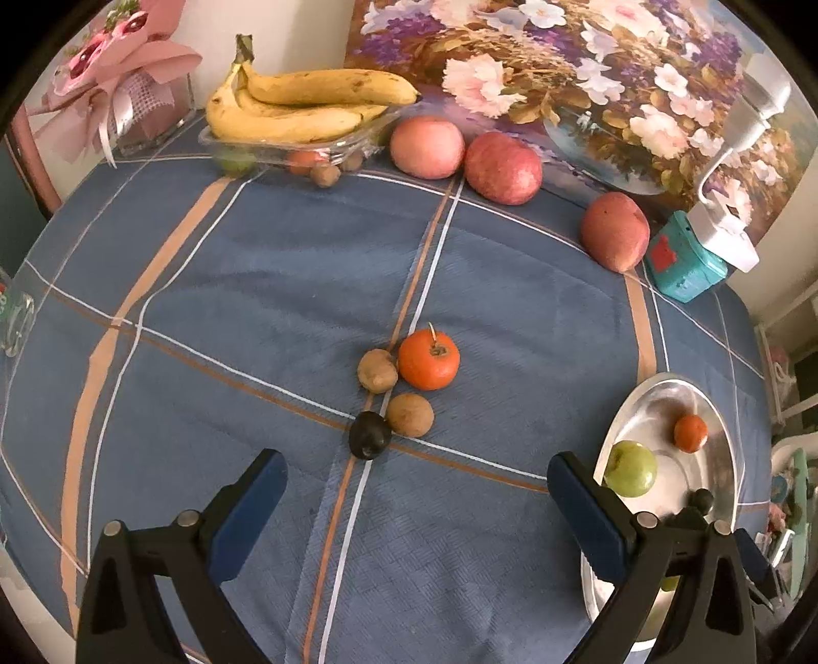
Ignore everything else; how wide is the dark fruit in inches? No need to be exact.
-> 1 inch.
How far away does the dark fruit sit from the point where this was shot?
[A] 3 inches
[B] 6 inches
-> B
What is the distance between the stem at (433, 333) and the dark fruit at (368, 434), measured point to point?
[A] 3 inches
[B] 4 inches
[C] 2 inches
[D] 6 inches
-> A
